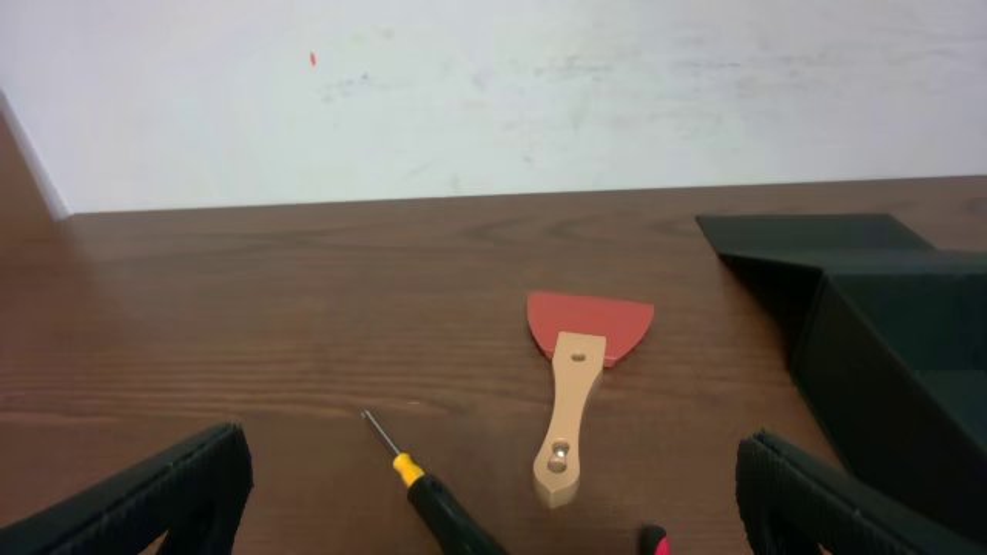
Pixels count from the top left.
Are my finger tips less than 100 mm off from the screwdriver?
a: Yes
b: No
b
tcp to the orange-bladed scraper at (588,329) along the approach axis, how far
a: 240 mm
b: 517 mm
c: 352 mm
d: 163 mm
a
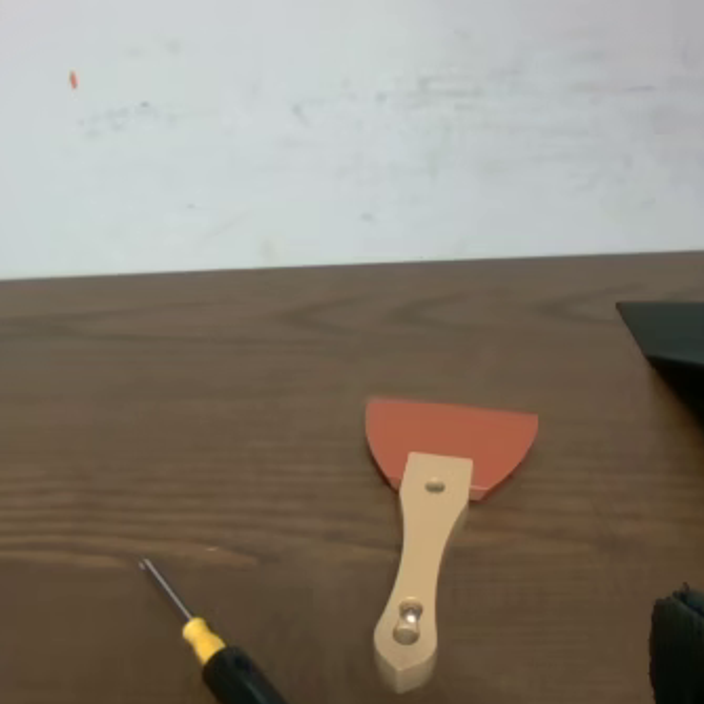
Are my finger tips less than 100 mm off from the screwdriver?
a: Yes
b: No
b
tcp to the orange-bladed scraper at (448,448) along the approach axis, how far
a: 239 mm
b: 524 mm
a
